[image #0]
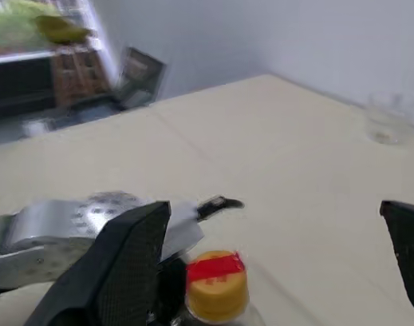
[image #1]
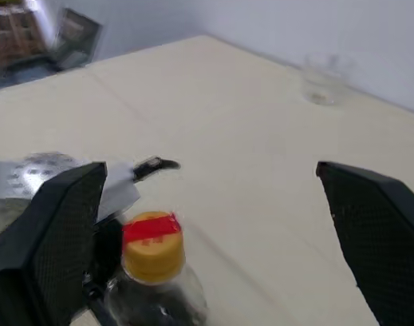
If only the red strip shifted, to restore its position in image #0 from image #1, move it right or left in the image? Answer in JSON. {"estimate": "right"}
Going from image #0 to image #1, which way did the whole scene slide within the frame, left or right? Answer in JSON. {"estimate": "left"}
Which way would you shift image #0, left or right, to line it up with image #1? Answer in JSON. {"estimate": "left"}
